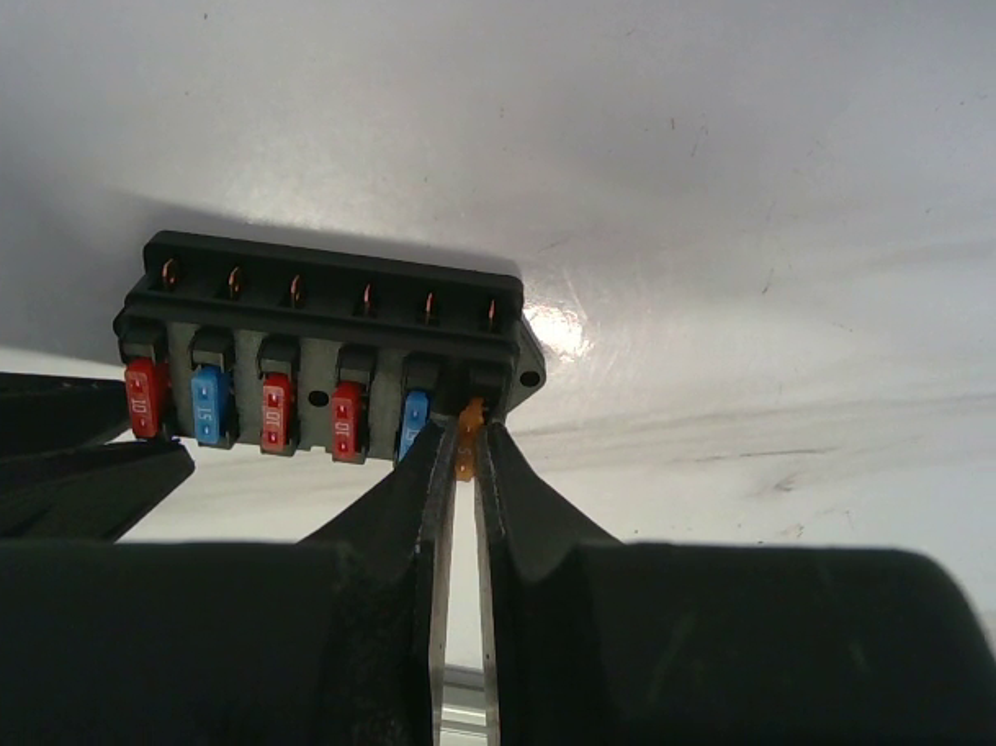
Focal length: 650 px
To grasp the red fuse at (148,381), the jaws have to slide left.
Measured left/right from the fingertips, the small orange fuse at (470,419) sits 0.4 cm right.
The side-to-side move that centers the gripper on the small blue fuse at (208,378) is 5.3 cm left.
